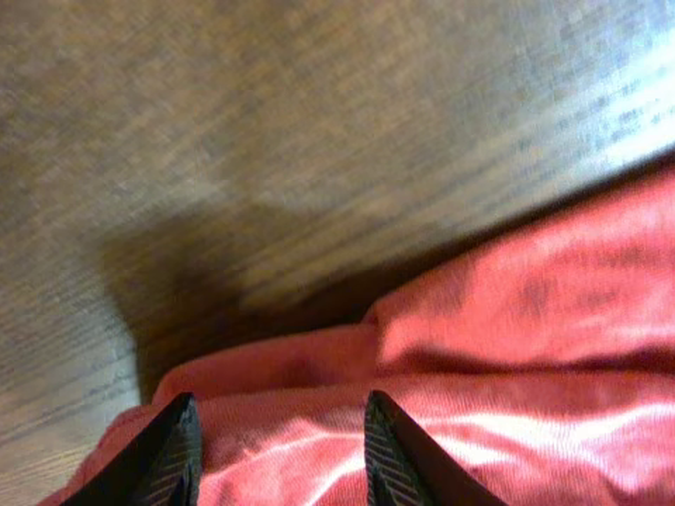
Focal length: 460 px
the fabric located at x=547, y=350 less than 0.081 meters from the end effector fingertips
Yes.
